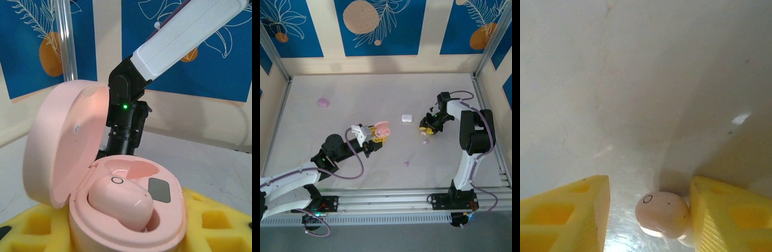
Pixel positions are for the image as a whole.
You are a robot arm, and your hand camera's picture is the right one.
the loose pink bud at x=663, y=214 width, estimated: 2.0 cm
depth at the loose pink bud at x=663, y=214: 8.8 cm
